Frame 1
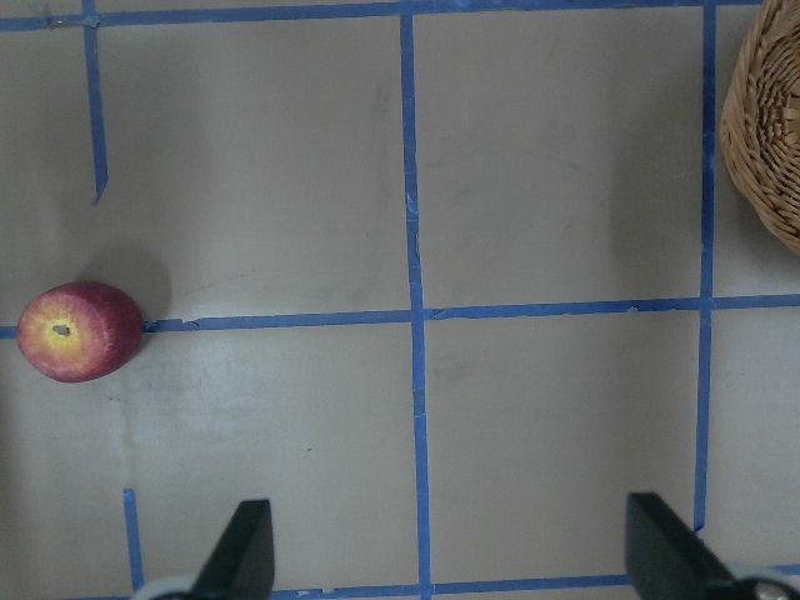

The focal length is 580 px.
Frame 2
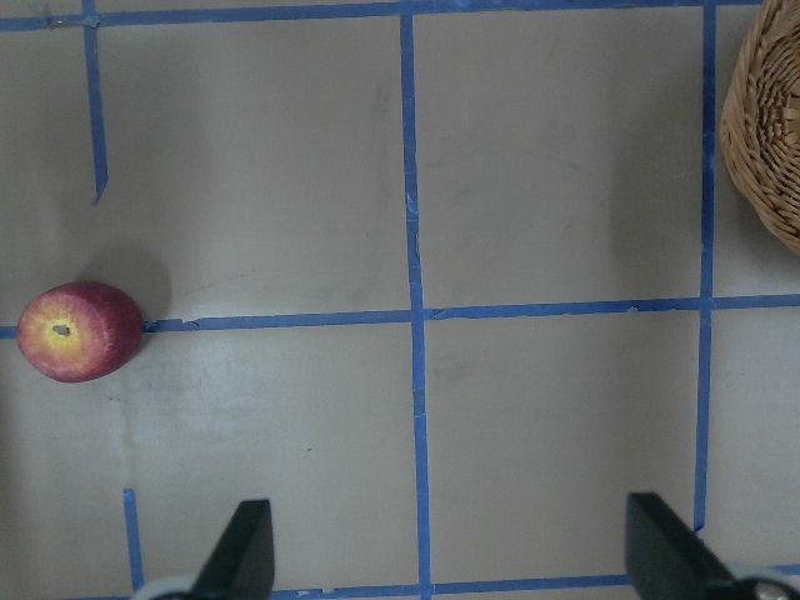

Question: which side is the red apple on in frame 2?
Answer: Left.

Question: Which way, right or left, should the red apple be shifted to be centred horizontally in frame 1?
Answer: Right.

